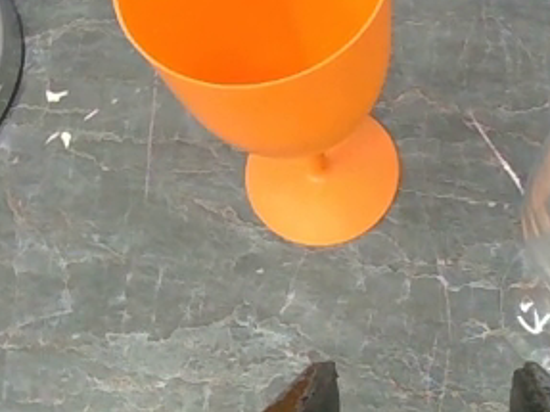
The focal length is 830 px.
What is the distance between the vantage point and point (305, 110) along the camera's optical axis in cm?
26.3

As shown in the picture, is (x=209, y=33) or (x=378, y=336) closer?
(x=209, y=33)

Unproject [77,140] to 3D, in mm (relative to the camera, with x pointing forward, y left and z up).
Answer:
(441, 95, 31)

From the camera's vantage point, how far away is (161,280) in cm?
40.7

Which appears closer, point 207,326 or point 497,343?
point 497,343

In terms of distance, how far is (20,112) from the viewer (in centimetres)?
45.3

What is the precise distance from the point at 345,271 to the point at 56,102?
0.17m

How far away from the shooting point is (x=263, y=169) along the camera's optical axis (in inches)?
16.24

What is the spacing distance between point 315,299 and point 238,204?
6.2cm

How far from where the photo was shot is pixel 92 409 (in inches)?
15.42

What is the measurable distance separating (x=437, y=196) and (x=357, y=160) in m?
0.04

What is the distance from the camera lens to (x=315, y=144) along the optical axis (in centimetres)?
29.5

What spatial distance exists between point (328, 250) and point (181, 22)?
14.2cm

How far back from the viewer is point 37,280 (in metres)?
0.42

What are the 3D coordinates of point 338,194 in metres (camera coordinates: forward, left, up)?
(0.402, -0.032, 0.005)

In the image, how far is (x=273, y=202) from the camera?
407 millimetres

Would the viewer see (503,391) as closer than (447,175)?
Yes

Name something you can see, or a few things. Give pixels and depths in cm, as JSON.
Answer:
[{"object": "table", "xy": [420, 378], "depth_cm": 36.8}]
